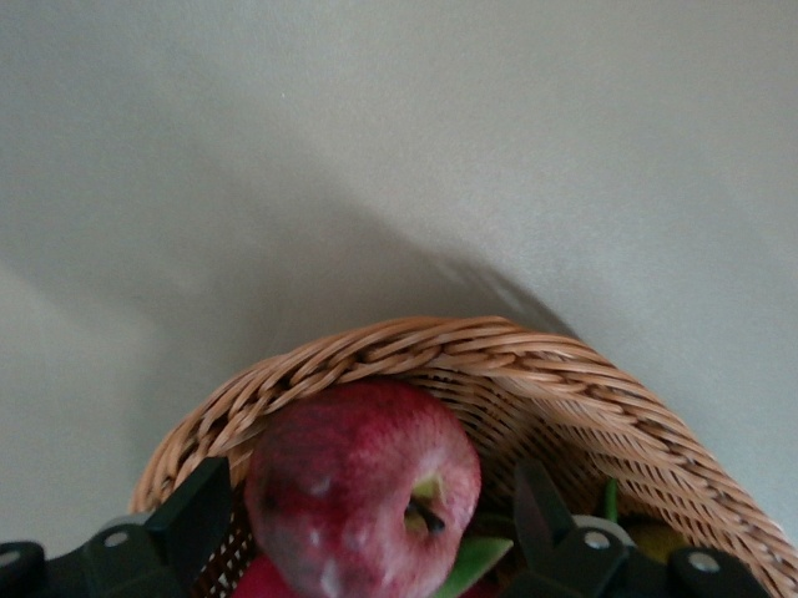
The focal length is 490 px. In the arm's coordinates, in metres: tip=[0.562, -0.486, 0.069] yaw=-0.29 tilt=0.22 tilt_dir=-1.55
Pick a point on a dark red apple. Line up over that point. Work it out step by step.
Dark red apple: pixel (362, 492)
Spot straight below the gripper: (372, 486)
Offset right in the picture ≈ -0.003 m
Offset up in the picture ≈ 0.015 m
Picture right, in the arm's axes = (cos(yaw), sin(yaw)) = (cos(-0.29), sin(-0.29)) = (0.958, -0.286)
Picture up, in the arm's axes = (-sin(yaw), cos(yaw)) = (0.286, 0.958)
Move = offset right × picture right + offset up × picture up = -0.003 × (0.958, -0.286) + 0.015 × (0.286, 0.958) = (0.001, 0.015) m
Goal = tip + move = (0.562, -0.486) + (0.001, 0.015) = (0.563, -0.471) m
Distance to move = √(0.001² + 0.015²) = 0.015 m
Lined up before moving (within 0.02 m)? 0.015 < 0.02, so yes
